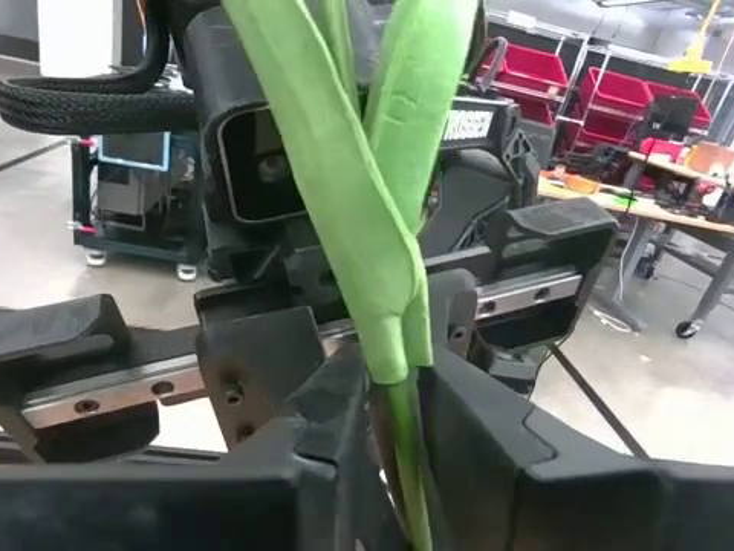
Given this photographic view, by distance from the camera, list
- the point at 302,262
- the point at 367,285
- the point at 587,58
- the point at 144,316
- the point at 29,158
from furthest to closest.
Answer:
the point at 587,58
the point at 29,158
the point at 144,316
the point at 302,262
the point at 367,285

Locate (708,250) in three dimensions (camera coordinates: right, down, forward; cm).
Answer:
(231.0, -17.1, 342.2)

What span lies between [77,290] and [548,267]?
236.5cm

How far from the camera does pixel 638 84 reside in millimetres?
4163

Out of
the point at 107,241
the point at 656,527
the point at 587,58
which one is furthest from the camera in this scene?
the point at 587,58

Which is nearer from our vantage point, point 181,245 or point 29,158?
point 181,245

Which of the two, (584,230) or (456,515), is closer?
(456,515)

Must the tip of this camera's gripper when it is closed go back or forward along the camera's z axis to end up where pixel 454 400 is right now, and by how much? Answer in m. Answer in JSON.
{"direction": "back", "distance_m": 0.027}

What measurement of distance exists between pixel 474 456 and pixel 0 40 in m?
6.319

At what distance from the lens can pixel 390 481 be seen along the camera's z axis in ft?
0.333

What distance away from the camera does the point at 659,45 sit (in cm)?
427.5

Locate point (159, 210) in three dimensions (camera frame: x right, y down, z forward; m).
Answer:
(-1.073, -0.336, 2.500)

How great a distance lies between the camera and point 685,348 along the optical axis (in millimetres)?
3111

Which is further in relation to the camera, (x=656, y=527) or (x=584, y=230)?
(x=584, y=230)

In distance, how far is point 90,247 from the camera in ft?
7.620

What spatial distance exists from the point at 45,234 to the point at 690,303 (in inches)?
172.38

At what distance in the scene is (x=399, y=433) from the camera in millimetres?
98

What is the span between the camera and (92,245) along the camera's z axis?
232.1 cm

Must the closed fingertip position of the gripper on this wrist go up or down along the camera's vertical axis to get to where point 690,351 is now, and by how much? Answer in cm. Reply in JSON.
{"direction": "down", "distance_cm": 44.4}

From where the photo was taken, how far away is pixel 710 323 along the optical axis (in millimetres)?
3542

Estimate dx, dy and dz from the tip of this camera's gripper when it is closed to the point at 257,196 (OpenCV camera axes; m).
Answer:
(-0.034, -0.039, 0.017)

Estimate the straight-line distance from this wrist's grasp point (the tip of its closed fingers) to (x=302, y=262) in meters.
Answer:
0.040

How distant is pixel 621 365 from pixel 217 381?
3.019 metres

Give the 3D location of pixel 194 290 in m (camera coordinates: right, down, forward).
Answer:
(-0.834, 0.070, 2.350)

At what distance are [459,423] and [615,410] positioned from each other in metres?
2.564

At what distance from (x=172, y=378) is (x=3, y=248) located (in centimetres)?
275.5

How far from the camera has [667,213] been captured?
2937 millimetres
